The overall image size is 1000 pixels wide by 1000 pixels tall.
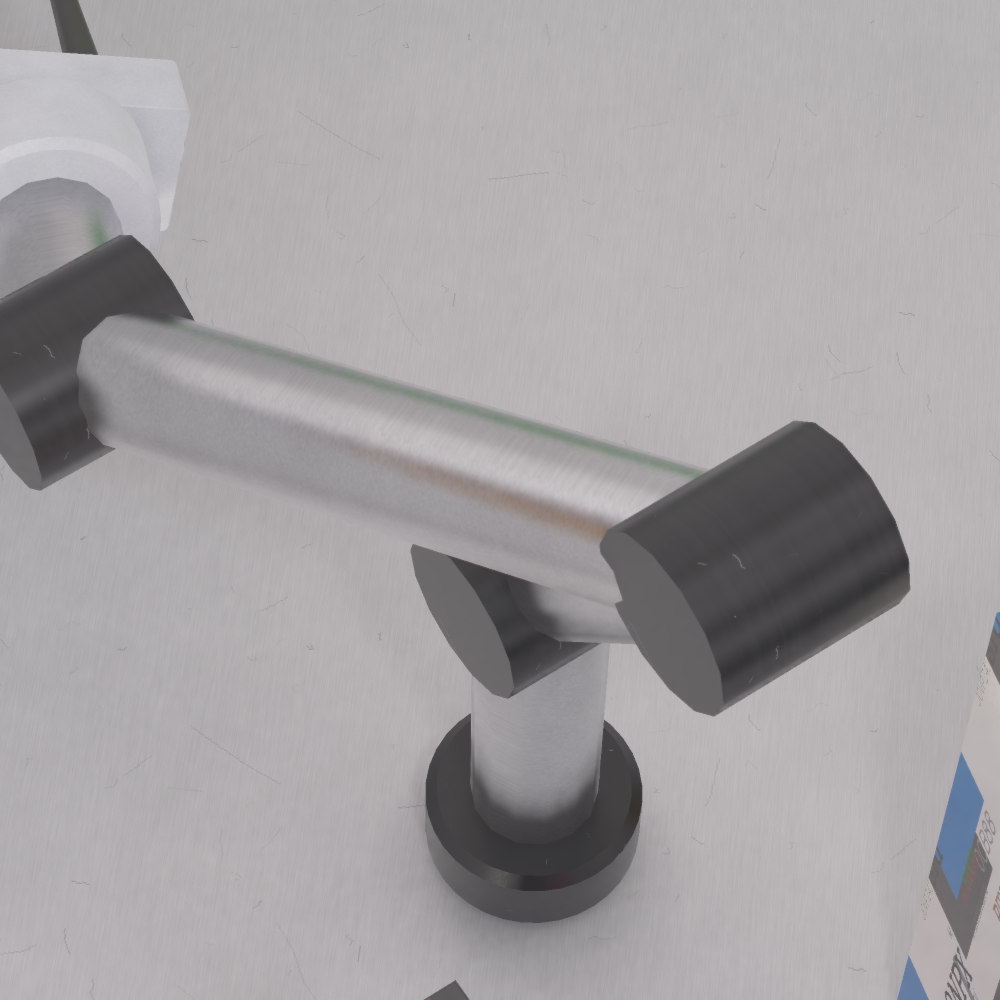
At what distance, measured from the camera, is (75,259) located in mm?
1236

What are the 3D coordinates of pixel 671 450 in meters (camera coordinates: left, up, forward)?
(-0.065, 0.019, 1.490)

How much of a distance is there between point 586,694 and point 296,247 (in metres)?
0.320

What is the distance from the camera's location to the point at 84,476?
4.859 feet

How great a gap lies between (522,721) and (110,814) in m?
0.197

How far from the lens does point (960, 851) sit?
1.225 meters

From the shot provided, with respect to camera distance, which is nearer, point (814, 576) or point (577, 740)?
point (814, 576)

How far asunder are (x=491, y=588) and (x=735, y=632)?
6.89 inches

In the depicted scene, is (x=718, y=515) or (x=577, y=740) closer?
(x=718, y=515)

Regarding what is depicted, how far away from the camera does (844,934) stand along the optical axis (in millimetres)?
1390

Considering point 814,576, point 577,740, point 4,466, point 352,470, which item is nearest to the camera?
point 814,576

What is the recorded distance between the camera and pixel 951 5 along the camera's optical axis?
5.246 ft

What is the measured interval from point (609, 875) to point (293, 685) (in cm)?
14.4

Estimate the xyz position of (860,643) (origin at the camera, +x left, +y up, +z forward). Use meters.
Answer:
(-0.134, -0.053, 1.449)

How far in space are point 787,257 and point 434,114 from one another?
0.155 metres

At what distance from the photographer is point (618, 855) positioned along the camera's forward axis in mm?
1371

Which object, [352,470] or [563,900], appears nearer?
[352,470]

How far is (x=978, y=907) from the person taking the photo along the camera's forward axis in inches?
48.21

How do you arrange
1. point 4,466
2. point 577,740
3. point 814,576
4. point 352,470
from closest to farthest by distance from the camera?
1. point 814,576
2. point 352,470
3. point 577,740
4. point 4,466

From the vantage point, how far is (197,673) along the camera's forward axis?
1439mm

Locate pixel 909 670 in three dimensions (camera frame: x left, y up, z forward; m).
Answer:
(-0.151, -0.063, 1.444)

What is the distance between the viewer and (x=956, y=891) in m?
1.244

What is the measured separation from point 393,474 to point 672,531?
10.9 centimetres
